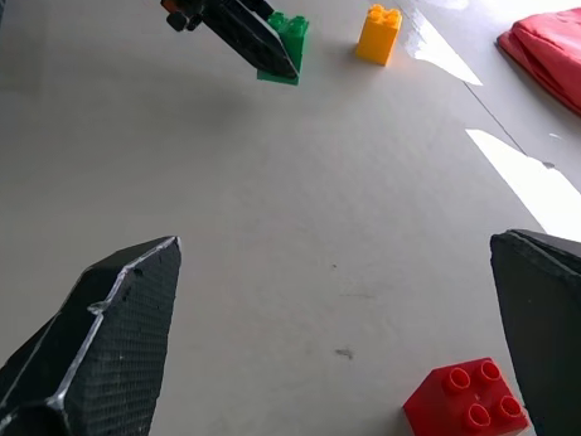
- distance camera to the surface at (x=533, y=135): 41.4 centimeters
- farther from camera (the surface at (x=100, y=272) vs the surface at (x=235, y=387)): The surface at (x=235, y=387)
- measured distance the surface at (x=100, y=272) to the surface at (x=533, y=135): 41.9 centimeters
